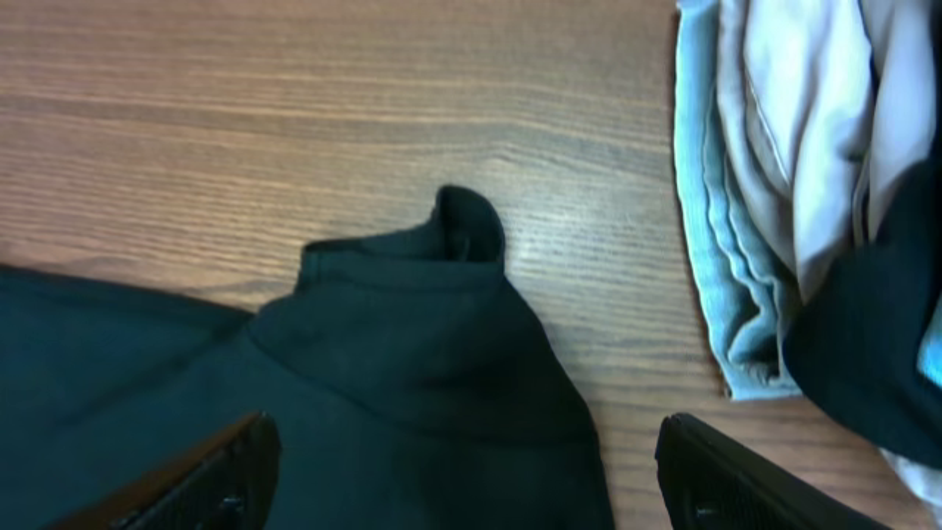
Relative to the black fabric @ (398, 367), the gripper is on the right.
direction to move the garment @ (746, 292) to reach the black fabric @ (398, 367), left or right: left
